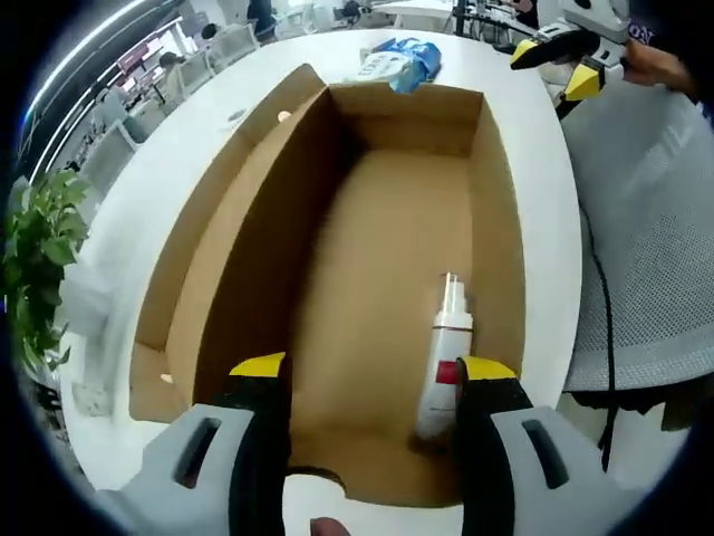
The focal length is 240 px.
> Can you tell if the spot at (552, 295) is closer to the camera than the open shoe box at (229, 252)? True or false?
False.
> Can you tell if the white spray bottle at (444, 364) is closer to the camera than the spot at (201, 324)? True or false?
False.
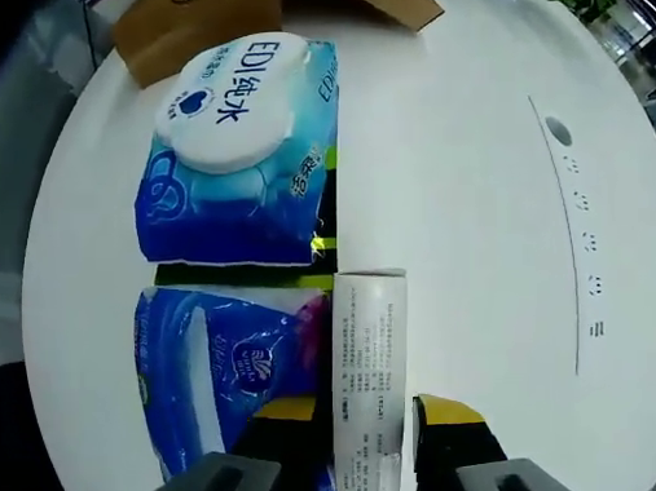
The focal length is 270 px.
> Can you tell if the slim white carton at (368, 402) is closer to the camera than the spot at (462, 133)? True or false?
True.
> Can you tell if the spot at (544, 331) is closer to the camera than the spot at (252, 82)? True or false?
False.
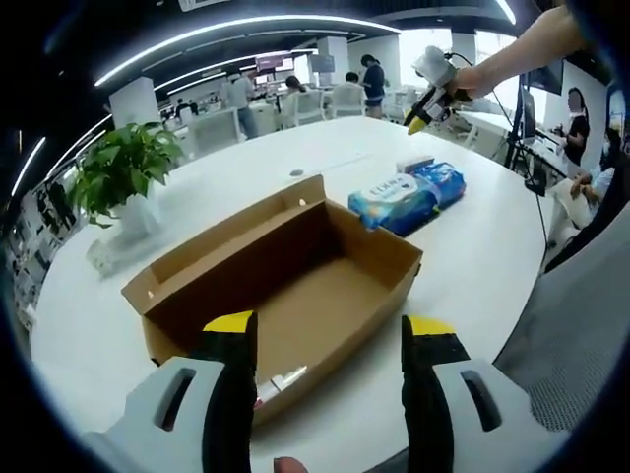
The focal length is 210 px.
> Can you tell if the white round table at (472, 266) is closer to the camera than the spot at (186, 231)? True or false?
True.
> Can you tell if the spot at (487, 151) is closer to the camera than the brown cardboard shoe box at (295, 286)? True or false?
False.
